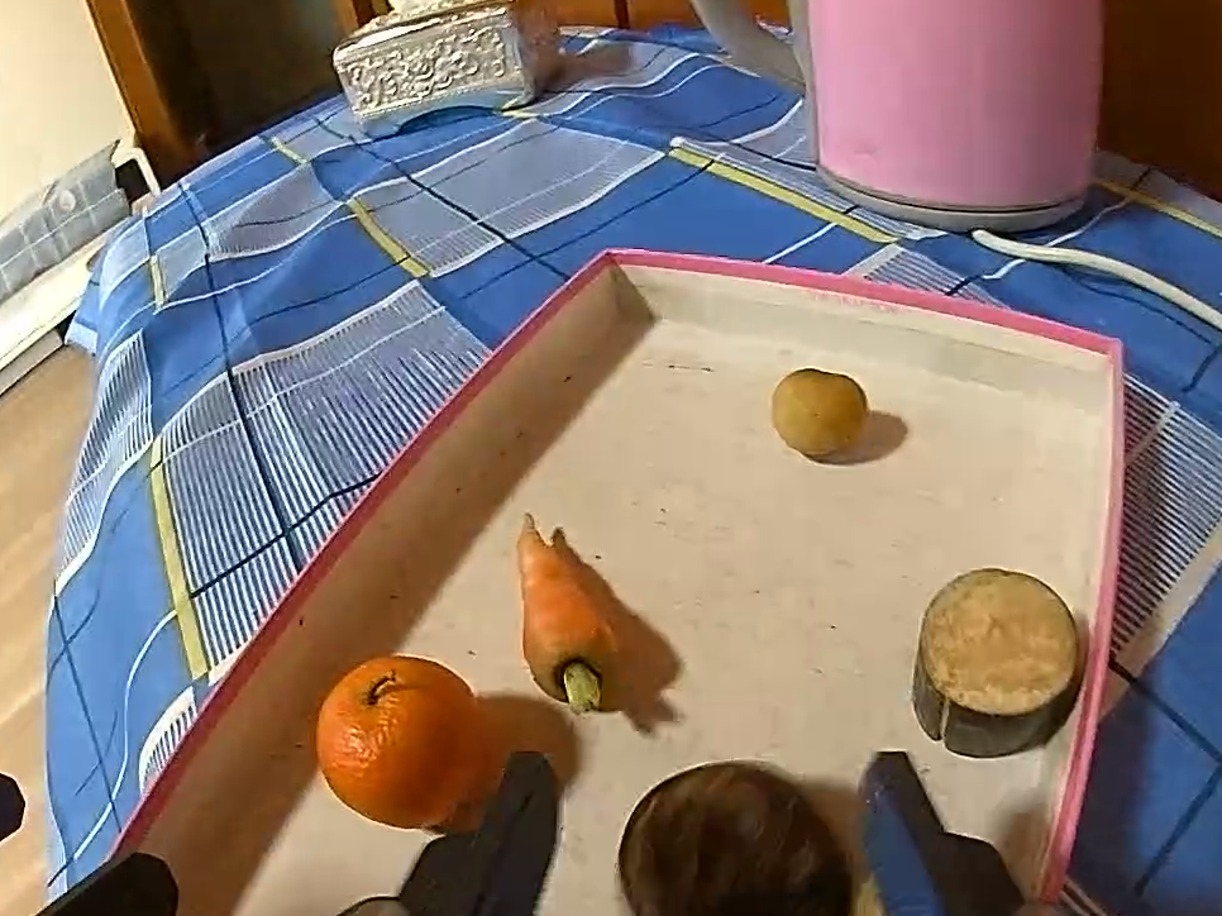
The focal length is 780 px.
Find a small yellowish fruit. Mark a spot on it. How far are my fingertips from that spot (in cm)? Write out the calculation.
Where the fingertips would meet: pixel (716, 775), depth ≈ 12.9 cm
Small yellowish fruit: pixel (819, 414), depth ≈ 21.3 cm
Forward = object depth - fingertip depth = 21.3 - 12.9 = 8.4 cm
Right of the fingertips ≈ 2.9 cm
Down from the fingertips ≈ -7.7 cm
Distance = √(forward² + right² + down²) = √(8.4² + 2.9² + (-7.7)²) = 11.8 cm
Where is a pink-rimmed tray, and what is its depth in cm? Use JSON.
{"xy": [1099, 564], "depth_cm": 16.4}
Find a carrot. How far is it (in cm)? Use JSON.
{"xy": [564, 620], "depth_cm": 17.6}
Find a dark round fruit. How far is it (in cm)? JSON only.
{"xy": [734, 860], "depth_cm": 13.2}
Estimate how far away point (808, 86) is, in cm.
30.9
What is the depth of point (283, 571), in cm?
22.4
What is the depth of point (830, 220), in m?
0.322
